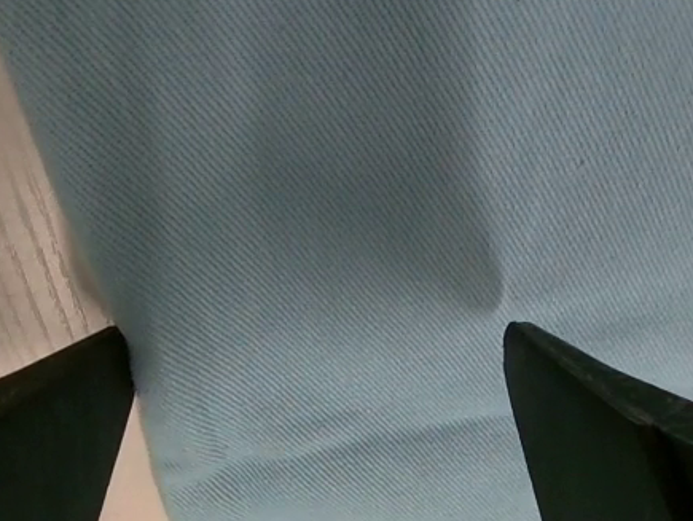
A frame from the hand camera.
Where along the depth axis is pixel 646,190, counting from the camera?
around 14.6cm
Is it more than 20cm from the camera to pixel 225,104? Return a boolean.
false
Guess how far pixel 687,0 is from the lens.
around 12.5cm
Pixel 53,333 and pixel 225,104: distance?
around 7.0cm
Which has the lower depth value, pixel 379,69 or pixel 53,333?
pixel 379,69
